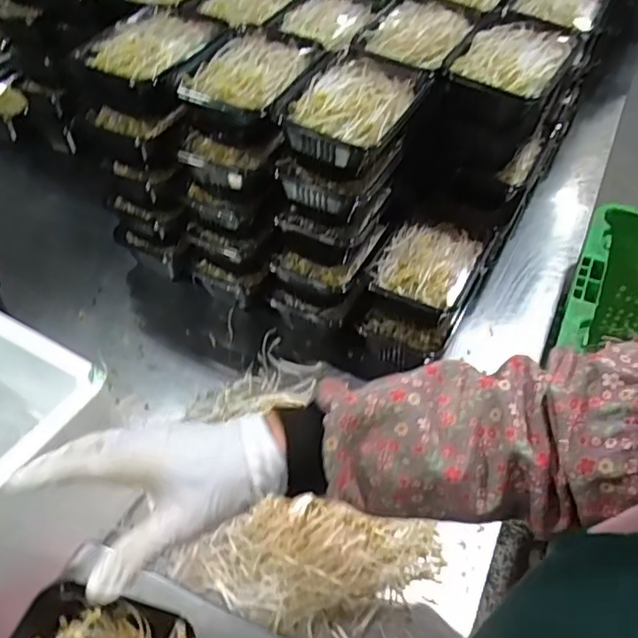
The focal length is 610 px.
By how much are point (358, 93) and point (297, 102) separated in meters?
0.066

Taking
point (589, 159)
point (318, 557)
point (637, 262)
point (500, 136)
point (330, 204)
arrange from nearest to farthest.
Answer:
point (318, 557), point (330, 204), point (500, 136), point (637, 262), point (589, 159)

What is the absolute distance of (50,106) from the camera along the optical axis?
101.7 cm

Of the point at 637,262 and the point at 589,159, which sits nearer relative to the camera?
the point at 637,262

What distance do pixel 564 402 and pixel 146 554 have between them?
258 mm

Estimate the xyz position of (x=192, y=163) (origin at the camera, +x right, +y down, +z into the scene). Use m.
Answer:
(-0.142, -0.175, 0.686)

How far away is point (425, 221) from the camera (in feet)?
2.593

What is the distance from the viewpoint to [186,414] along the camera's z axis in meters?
0.735

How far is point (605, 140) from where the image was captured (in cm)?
127.9

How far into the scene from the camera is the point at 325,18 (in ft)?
2.456

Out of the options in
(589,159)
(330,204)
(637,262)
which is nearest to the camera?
(330,204)

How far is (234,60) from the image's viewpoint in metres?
0.675

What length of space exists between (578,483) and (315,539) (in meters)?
0.311

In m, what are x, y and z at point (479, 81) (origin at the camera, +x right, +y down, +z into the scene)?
(0.181, -0.267, 0.687)

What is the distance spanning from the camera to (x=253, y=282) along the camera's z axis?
0.826 metres

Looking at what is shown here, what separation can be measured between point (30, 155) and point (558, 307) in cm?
96.6

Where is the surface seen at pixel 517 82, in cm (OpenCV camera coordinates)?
(22.5, -26.8, 69.2)

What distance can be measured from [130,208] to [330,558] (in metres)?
0.512

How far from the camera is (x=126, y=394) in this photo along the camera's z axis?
75.4 centimetres

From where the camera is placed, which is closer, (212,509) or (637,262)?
(212,509)

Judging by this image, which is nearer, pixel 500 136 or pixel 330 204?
pixel 330 204

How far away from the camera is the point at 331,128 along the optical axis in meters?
0.610

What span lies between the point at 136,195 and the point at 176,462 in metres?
0.516
